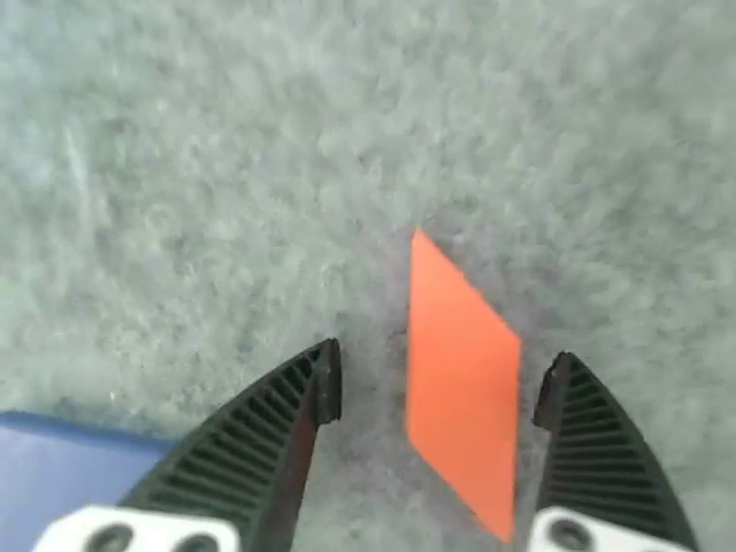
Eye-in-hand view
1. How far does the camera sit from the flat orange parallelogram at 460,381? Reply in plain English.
Roughly 11.8 centimetres.
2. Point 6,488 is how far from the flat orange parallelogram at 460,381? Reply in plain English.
About 9.9 centimetres apart.
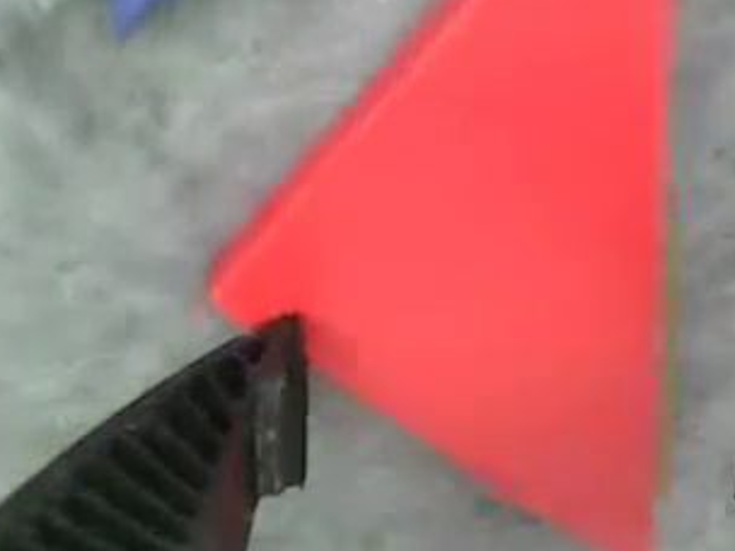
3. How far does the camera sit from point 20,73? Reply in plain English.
Roughly 10.7 centimetres.
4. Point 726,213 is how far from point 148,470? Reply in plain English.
About 7.0 centimetres apart.
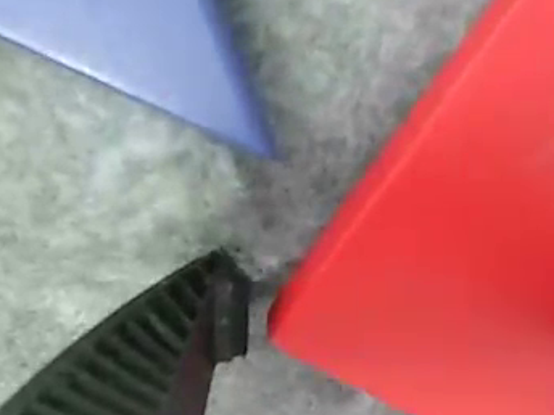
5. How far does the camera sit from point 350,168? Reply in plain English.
Roughly 10.9 centimetres.
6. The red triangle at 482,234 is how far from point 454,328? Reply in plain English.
About 1.6 centimetres apart.
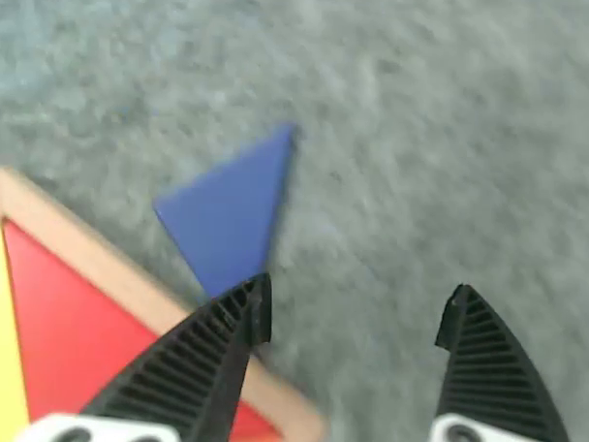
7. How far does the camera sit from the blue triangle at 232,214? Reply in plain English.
Roughly 12.8 centimetres.
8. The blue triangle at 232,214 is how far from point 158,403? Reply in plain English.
About 5.8 centimetres apart.
